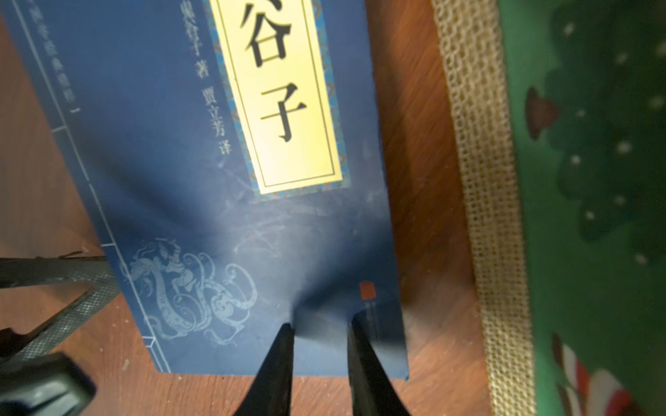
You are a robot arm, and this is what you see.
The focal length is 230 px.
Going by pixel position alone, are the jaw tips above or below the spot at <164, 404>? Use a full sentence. The jaw tips appear above the spot at <164, 404> in the image.
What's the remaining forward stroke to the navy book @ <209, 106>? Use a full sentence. The approach-axis offset between the TCP and the navy book @ <209, 106> is 2.5 cm.
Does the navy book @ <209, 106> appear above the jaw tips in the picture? Yes.
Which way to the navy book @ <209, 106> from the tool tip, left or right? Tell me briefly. The navy book @ <209, 106> is positioned to the gripper's left.
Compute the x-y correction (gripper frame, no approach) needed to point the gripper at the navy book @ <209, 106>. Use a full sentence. The gripper should go 4.2 cm to the left and 8.0 cm up.
